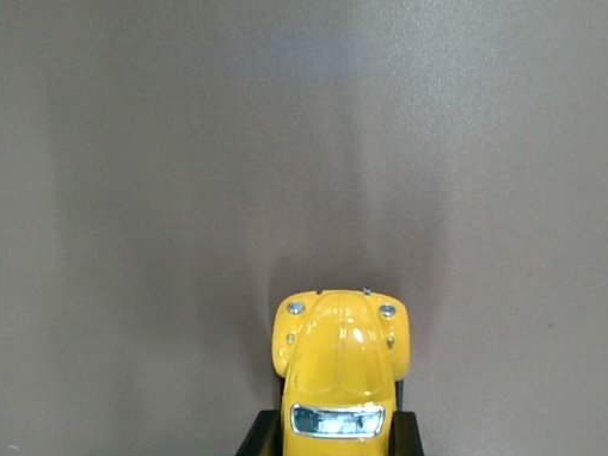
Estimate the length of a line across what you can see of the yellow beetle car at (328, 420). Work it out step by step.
Physical size ≈ 3.3 cm
Edges: (282, 420), (391, 420)
Apparent size = 391 − 282 = 109 px
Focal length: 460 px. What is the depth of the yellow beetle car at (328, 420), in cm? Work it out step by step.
Distance from the camera = focal length × physical size / apparent size = 460 × 3.3 / 109 = 13.9 cm
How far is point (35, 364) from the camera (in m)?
0.174
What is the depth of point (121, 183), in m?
0.166
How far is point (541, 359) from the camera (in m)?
0.181
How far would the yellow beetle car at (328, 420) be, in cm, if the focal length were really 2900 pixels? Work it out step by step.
Distance from the camera = focal length × physical size / apparent size = 2900 × 3.3 / 109 = 87.8 cm
